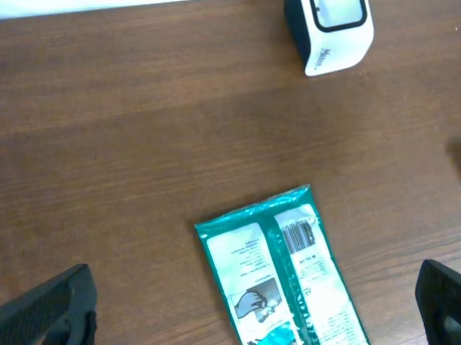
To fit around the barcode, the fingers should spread 33 millimeters.
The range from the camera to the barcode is 368 millimeters.
